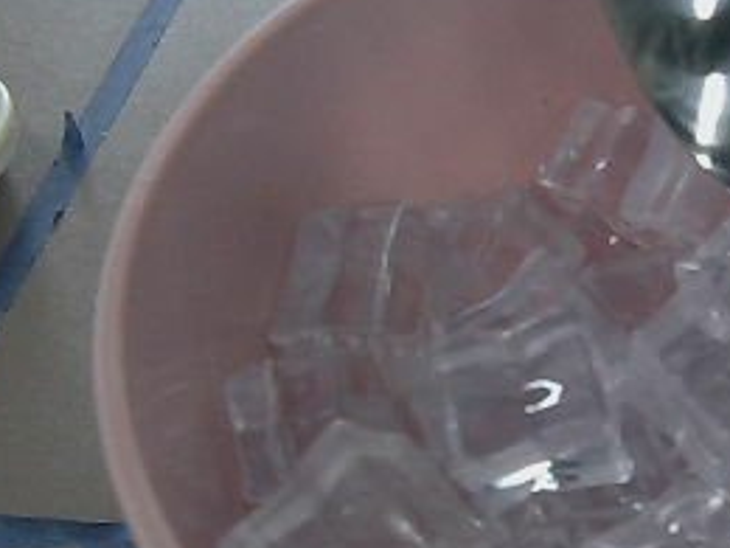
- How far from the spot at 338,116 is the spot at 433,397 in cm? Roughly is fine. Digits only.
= 6
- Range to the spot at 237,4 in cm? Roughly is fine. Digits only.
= 42
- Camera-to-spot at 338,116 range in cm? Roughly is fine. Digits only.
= 22
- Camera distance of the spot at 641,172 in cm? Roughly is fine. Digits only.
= 24
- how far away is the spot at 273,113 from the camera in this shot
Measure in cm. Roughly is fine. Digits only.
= 21
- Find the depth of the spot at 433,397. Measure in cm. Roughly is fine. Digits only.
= 19
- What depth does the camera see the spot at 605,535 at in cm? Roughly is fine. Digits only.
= 17
